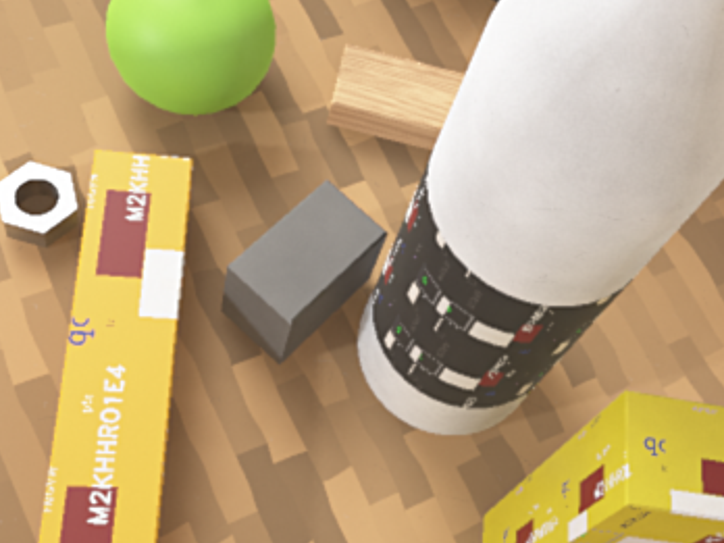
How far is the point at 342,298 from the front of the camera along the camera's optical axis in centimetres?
52.9

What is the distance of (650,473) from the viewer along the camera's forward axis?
34.2cm

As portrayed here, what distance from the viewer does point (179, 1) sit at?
1.681 ft

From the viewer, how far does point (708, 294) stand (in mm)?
580

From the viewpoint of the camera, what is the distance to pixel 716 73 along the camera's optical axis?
29.5 centimetres

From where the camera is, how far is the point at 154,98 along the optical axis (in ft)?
1.759

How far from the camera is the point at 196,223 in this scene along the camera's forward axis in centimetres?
54.9

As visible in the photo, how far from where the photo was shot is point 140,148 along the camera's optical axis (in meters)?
0.561

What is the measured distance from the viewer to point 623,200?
12.46 inches

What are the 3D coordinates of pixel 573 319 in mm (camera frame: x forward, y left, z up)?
(401, -76, -17)
